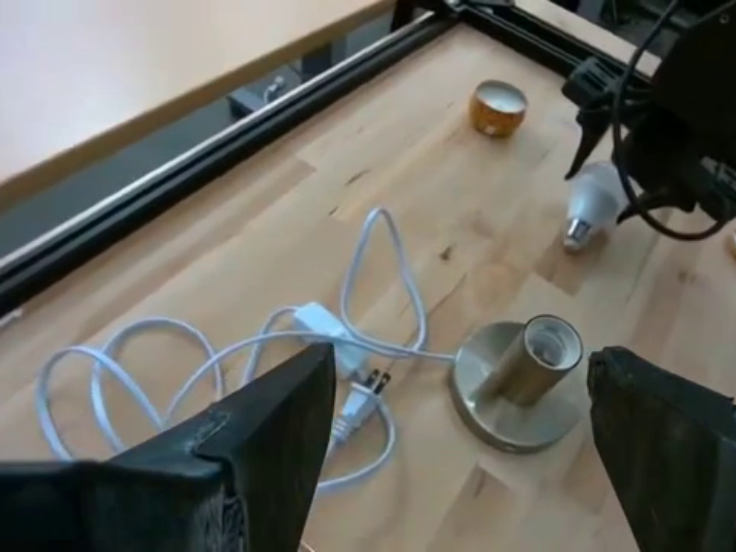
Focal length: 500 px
After a horizontal flip of this photo, the gripper would be on which side of the lightbulb: left or right? Answer in JSON.
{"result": "right"}
If the robot was trying to centre the lightbulb, did its aim overshoot to the left? Answer in JSON.
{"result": "yes"}
Scanning sideways across the image, starting from which edge, right or left, would the grey round socket stand seen at (523, 376) turn up later? Answer in JSON.
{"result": "left"}
